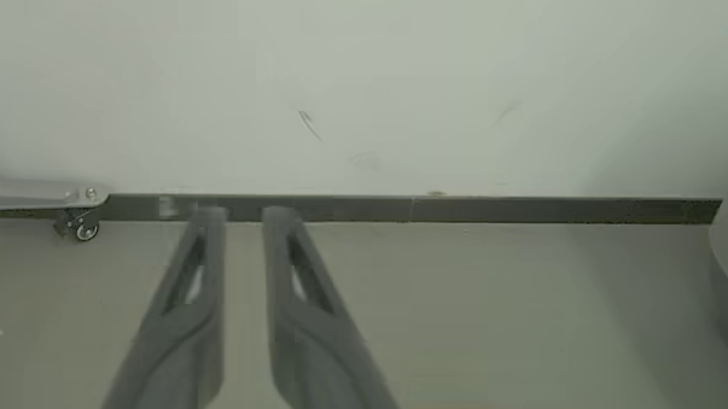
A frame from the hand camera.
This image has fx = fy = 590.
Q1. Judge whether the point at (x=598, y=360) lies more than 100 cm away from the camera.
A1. no

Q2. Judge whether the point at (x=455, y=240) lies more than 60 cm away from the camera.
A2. yes

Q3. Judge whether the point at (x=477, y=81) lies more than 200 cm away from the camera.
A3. no

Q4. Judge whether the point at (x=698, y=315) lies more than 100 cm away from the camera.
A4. no

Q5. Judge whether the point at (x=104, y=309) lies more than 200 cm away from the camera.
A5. no

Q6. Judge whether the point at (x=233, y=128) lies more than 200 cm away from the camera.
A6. no

